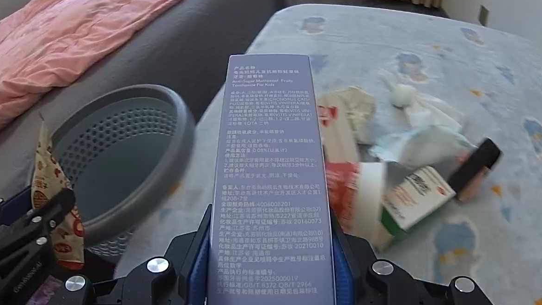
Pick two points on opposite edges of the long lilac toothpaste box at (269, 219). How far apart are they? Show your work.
Real size: about 4.2 cm
Endpoints: (212, 219), (329, 219)
Size in pixels = 329 - 212 = 117 px
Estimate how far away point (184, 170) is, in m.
0.294
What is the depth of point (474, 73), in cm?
36.3
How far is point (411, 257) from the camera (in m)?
0.201
